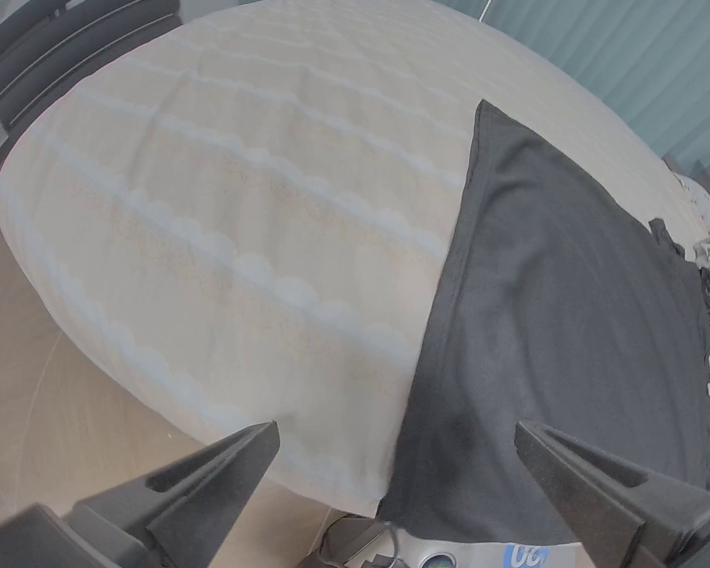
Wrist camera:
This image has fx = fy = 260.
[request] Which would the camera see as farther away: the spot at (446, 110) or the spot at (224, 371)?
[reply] That's the spot at (446, 110).
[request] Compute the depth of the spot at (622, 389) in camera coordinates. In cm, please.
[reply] It's roughly 14.4 cm from the lens.
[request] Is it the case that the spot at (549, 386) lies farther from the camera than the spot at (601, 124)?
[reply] no
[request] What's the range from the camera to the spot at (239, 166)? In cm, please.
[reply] It's roughly 18.0 cm from the lens.
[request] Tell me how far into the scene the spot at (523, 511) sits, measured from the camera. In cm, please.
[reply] 10.5 cm or so.
